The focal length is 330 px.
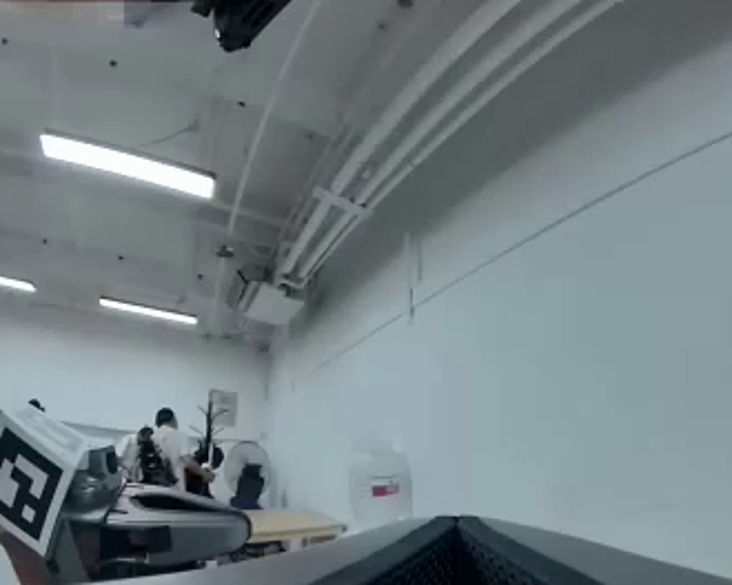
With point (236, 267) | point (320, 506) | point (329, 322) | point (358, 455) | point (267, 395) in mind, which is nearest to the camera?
point (358, 455)

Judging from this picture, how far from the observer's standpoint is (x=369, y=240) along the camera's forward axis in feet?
9.917

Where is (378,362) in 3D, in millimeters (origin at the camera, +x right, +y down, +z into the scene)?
(72, 472, 2279)

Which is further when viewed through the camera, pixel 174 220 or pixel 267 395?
pixel 267 395

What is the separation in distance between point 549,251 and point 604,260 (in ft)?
0.870

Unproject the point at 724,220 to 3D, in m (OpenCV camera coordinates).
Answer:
(1.009, -0.271, 0.626)

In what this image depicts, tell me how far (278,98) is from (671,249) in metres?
2.628

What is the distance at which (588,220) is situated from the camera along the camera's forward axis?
3.571 ft

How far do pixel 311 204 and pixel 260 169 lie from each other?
2.029 feet

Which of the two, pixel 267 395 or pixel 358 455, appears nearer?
pixel 358 455

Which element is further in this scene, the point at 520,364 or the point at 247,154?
the point at 247,154

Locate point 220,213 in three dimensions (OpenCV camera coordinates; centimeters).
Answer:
(-146.7, -79.5, 347.1)

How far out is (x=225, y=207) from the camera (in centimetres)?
320.1

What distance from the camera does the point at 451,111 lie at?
59.14 inches

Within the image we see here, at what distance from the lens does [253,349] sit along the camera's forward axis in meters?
5.553

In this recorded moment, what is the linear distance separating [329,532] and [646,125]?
299.5 cm

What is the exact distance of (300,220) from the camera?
2.921 meters

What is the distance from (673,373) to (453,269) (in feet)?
4.077

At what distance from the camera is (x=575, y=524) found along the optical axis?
0.770m

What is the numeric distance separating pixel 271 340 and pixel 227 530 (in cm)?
560.8

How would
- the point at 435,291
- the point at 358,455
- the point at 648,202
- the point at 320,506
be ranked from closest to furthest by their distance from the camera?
the point at 648,202 → the point at 358,455 → the point at 435,291 → the point at 320,506

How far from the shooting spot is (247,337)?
5.459 metres

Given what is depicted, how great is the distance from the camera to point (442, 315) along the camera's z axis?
1.767 metres
